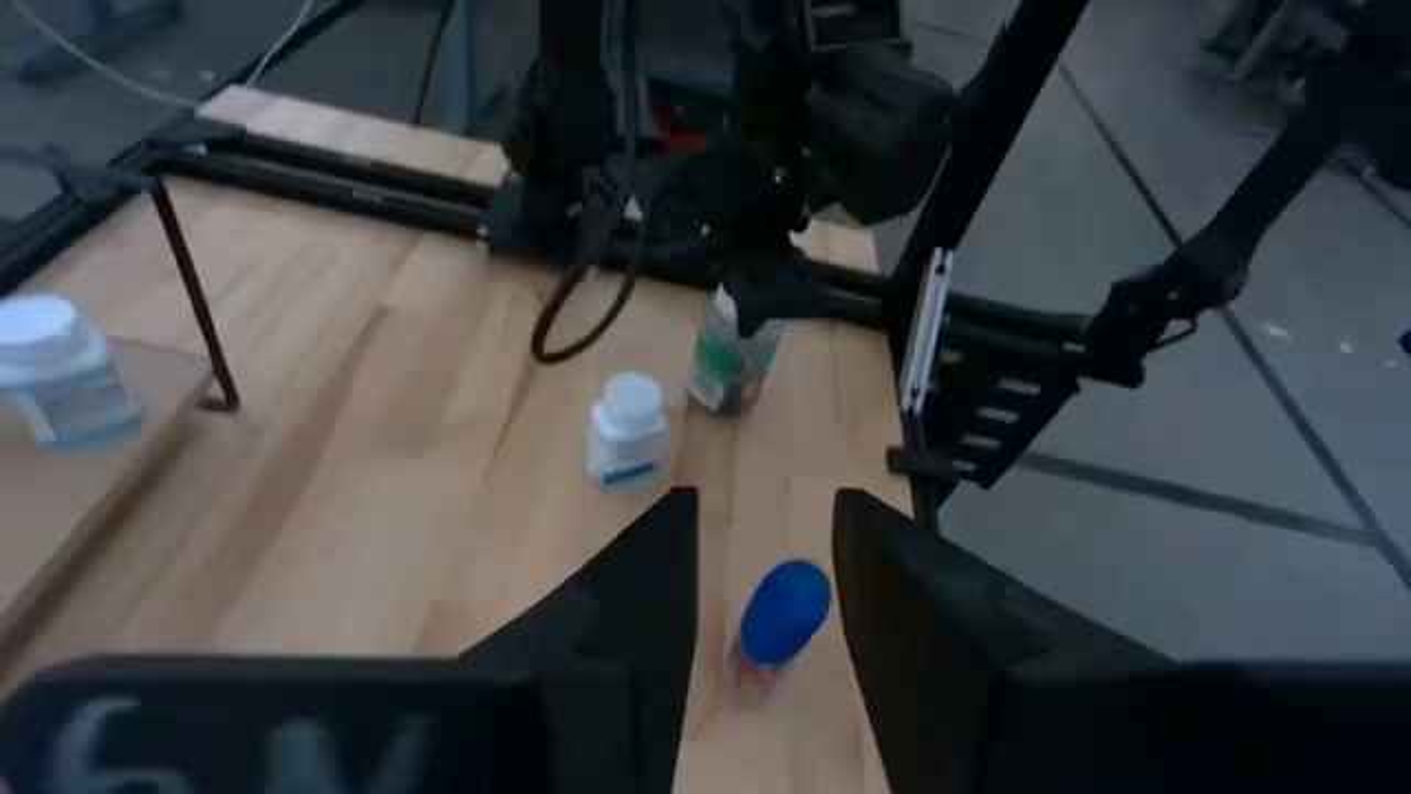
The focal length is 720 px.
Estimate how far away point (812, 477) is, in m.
0.60
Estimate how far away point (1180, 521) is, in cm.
190.3
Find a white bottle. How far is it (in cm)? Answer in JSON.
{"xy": [629, 417], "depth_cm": 48.9}
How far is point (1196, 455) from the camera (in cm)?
211.6
